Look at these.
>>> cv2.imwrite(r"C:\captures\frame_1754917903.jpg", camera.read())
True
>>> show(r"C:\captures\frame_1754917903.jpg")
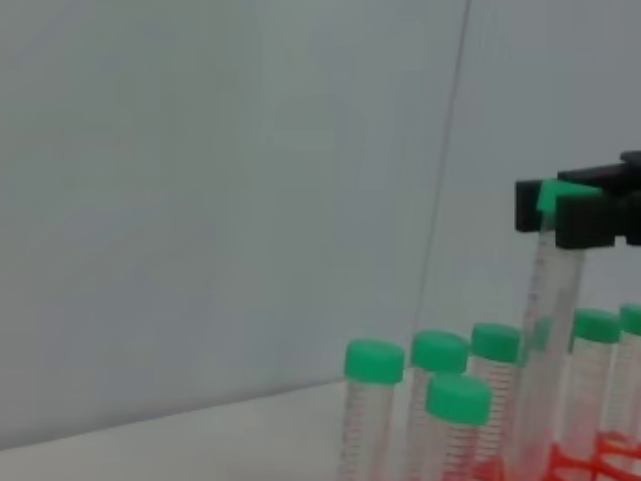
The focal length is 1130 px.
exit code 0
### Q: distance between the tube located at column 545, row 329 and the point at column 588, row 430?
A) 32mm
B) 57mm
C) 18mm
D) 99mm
D

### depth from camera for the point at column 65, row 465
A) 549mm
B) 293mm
A

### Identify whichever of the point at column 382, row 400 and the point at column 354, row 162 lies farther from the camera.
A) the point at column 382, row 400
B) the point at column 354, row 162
B

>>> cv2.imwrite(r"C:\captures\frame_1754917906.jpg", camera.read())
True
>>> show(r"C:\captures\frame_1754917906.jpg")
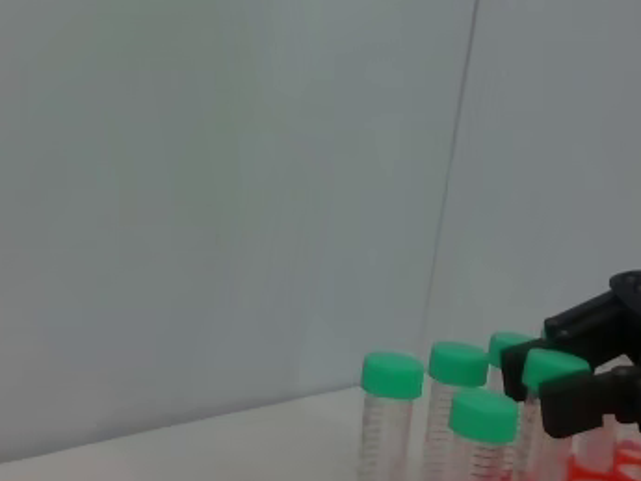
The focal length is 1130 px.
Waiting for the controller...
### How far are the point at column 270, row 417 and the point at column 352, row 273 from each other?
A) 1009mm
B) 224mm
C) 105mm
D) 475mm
C

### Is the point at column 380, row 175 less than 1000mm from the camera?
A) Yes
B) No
A

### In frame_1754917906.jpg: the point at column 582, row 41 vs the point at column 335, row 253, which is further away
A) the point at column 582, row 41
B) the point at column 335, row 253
A

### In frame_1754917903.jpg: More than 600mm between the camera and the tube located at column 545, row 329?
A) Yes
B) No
B

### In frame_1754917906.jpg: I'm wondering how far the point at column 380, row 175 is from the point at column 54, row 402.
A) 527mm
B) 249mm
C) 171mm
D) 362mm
B

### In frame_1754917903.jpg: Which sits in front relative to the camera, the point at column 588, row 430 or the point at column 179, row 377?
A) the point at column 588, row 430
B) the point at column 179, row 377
A

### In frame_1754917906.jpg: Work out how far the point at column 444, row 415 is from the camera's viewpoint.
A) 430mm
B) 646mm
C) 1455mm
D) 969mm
A

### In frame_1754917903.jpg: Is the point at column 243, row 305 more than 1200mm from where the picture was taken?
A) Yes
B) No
B

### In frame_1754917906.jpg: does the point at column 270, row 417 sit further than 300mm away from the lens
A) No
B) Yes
B

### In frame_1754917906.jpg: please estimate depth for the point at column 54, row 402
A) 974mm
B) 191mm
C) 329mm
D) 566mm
D

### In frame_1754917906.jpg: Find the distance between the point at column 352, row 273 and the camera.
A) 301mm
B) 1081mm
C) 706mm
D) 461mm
C

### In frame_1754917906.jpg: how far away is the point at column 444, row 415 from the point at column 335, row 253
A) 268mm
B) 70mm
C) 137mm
A

